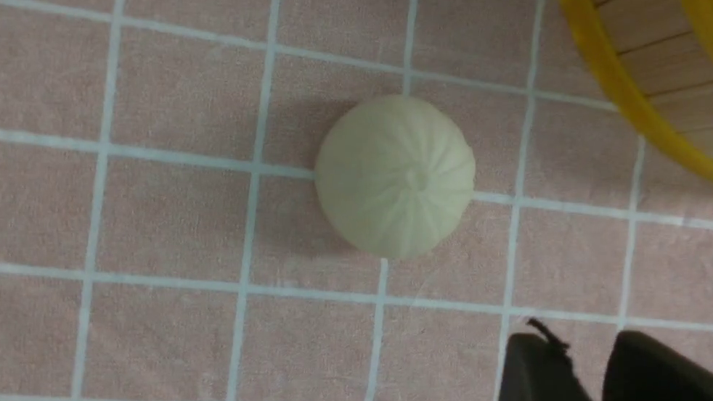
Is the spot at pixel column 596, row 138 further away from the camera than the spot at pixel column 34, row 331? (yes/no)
yes
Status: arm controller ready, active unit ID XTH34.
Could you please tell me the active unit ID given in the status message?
The active unit ID is XTH34.
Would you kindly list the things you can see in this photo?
Pale round object, yellow-rimmed object, checked surface, dark gripper fingers
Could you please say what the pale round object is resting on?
A pinkish-brown surface with a light grid
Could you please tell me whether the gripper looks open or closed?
The gripper looks at least slightly open, with a gap between its dark fingers.
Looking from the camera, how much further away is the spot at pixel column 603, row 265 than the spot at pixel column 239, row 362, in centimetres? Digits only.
3.8
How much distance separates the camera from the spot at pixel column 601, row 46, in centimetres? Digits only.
24.0
